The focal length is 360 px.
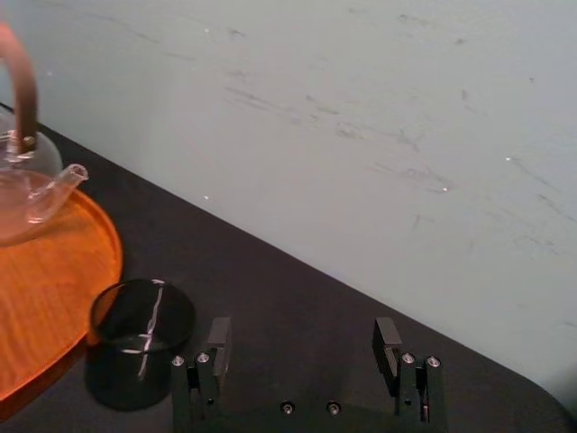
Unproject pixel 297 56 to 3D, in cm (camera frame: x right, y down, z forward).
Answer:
(0.7, -17.9, 38.3)

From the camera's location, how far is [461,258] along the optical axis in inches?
15.62

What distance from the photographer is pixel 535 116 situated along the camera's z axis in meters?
0.326

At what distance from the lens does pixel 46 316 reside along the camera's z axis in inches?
10.48

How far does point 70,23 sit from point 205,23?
8.22 inches

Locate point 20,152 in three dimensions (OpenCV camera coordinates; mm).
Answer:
(-217, -56, 282)

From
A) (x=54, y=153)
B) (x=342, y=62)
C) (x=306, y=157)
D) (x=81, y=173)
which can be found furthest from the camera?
(x=306, y=157)

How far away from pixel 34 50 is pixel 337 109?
453 mm

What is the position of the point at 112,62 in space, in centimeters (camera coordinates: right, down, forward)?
(-23.7, -21.2, 46.8)

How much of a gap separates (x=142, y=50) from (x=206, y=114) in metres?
0.114

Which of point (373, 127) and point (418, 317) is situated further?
point (418, 317)

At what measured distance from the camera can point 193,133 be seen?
46.1cm

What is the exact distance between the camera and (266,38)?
38.8cm

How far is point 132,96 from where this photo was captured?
475mm

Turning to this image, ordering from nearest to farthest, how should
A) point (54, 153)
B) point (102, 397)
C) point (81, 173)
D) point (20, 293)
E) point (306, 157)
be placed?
point (102, 397), point (20, 293), point (81, 173), point (54, 153), point (306, 157)

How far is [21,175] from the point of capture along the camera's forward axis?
0.293 m

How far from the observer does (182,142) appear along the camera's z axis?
472 mm

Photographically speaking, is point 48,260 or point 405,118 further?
point 405,118

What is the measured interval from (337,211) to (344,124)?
0.338ft

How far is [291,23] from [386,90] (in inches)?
4.85

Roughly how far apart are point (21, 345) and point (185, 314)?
0.110 m

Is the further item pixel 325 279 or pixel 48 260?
pixel 325 279

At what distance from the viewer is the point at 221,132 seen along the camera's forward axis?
1.464 feet
